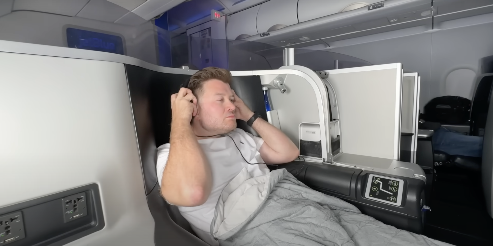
the overhead bin at (x=242, y=24) z distance from camera	2.9 meters
